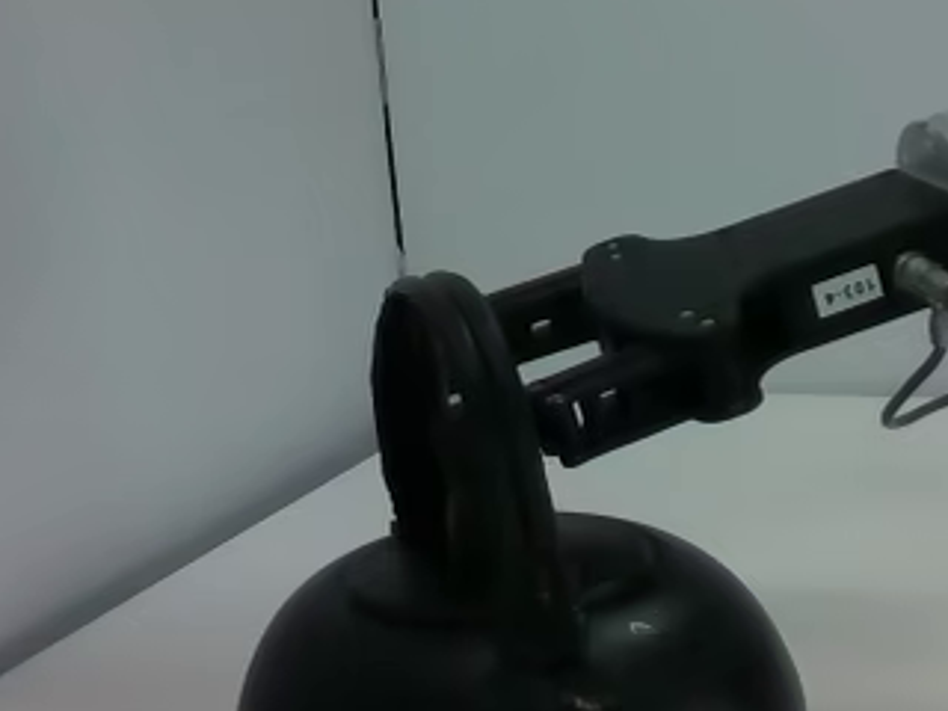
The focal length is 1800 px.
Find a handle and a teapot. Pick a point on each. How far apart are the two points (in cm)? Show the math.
Handle: pixel (460, 451), depth ≈ 38.2 cm
Teapot: pixel (525, 709), depth ≈ 36.9 cm
Difference in the image plane ≈ 5.2 cm
Depth difference = 38.2 − 36.9 = 1.3 cm
Distance = √(difference in the image plane² + depth difference²) = √(5.2² + 1.3²) = 5.4 cm
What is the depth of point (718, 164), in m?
0.880
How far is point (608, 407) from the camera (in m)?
0.432
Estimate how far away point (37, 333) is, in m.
0.687
